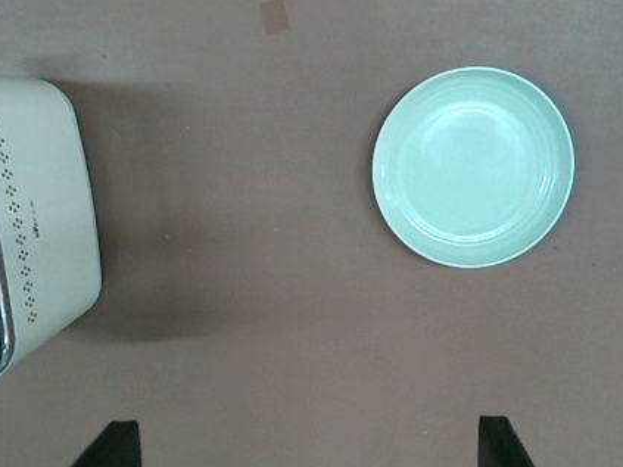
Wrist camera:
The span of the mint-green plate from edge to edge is 19.9 cm.
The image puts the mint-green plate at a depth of 57.4 cm.
